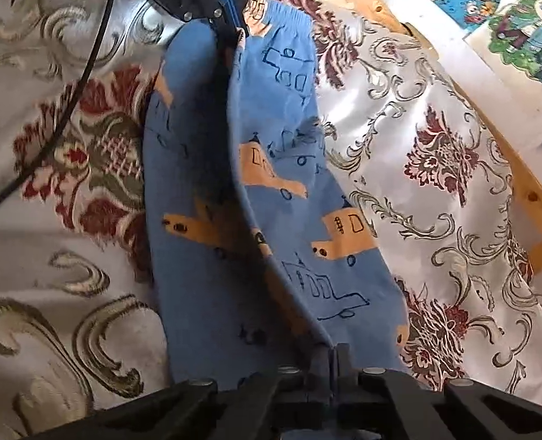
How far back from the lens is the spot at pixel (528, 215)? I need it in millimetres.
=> 665
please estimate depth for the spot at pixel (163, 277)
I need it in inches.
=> 7.3
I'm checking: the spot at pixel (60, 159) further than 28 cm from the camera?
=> No.
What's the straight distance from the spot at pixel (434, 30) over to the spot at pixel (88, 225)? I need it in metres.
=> 0.956
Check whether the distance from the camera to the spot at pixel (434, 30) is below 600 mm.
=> No.
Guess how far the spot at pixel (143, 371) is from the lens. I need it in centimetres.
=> 14.9
